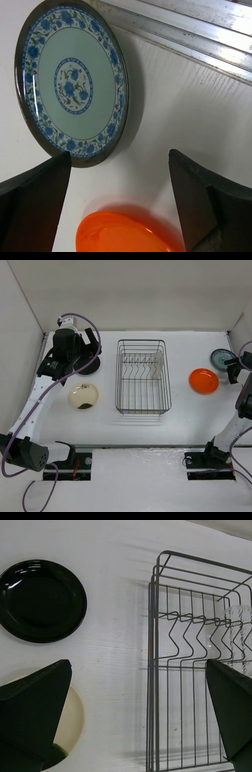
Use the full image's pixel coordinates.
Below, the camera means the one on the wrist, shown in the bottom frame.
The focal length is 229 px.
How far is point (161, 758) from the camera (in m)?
0.439
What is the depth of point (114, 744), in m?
0.410
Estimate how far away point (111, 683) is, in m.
0.427
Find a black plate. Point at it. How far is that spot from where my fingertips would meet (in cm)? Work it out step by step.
Where the fingertips would meet: pixel (136, 664), depth: about 14.9 cm
Black plate: pixel (39, 600), depth: about 40.1 cm
Forward = object depth - fingertip depth = 40.1 - 14.9 = 25.2 cm
Right of the fingertips: about -18.1 cm
Down from the fingertips: about -8.5 cm
Distance = sqrt(forward^2 + right^2 + down^2) = sqrt(25.2^2 + (-18.1)^2 + (-8.5)^2) = 32.2 cm
